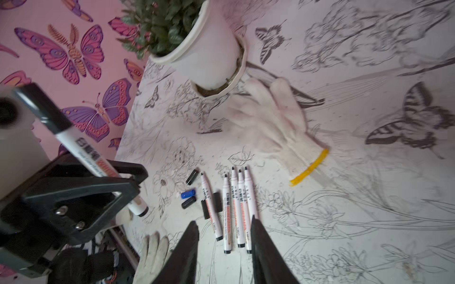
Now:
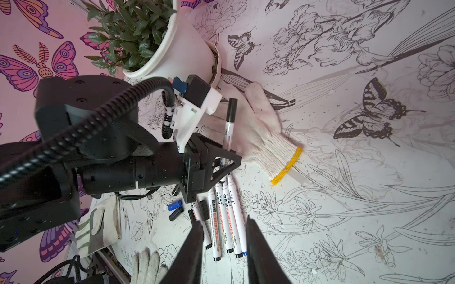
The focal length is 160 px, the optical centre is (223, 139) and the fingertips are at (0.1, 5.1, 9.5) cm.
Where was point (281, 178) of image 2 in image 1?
[302, 179]
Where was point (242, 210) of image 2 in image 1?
[257, 207]
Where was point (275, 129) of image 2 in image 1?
[299, 128]
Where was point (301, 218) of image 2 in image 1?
[320, 222]
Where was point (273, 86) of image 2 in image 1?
[301, 83]
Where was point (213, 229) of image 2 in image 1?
[225, 222]
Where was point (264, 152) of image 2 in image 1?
[286, 151]
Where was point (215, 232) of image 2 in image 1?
[228, 225]
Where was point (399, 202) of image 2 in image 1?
[437, 219]
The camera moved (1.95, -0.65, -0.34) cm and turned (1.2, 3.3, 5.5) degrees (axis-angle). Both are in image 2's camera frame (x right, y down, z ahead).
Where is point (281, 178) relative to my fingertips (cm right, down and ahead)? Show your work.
In image 1: (302, 179)
Lens distortion: small
Without the rotation = (302, 179) rotated by (-1.2, -3.3, -5.5) degrees = (295, 174)
Shift in x = 295 - 281 = 14 px
Pixels from centre = 295 - 223 = 72 px
Depth = (focal length * move right - pixels from centre * move ahead) / shift = (160 * 1.95 - 72 * (-0.34)) / 14 = (312 - (-24.48)) / 14 = 336.48 / 14 = 24.0 cm
Right of the camera ≈ 8.7 cm
Down from the camera ≈ 5.5 cm
From the fingertips = (right, down, depth) - fingertips = (8.7, 5.5, 24.0) - (0.1, 5.1, 9.5) = (8.6, 0.4, 14.5) cm
Between the fingers? no
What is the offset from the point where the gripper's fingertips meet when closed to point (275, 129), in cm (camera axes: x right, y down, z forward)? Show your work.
In image 1: (299, 128)
Lens distortion: small
Without the rotation = (299, 128) rotated by (-1.2, -3.3, -5.5) degrees = (287, 125)
Shift in x = 287 - 275 = 12 px
Pixels from centre = 287 - 223 = 64 px
Depth = (focal length * move right - pixels from centre * move ahead) / shift = (160 * 1.95 - 64 * (-0.34)) / 12 = (312 - (-21.76)) / 12 = 333.76 / 12 = 27.8 cm
Right of the camera = (x - centre x) * depth / focal length = (275 - 223) * 27.8 / 160 = 9.0 cm
Down from the camera = (y - centre y) * depth / focal length = (129 - 139) * 27.8 / 160 = -1.7 cm
From the fingertips = (right, down, depth) - fingertips = (9.0, -1.7, 27.8) - (0.1, 5.1, 9.5) = (8.9, -6.8, 18.3) cm
Between the fingers? no
